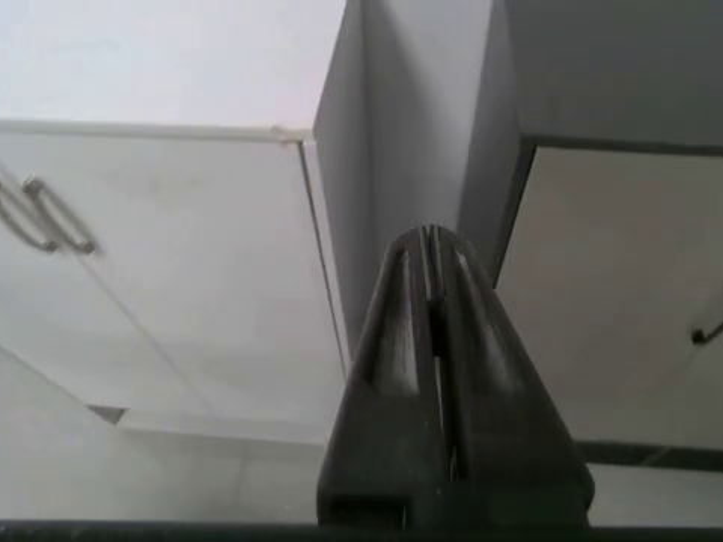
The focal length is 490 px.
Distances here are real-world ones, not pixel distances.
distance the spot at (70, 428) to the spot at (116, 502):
22.2 cm
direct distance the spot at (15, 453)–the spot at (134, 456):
28.2 cm
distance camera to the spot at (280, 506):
104.2 cm
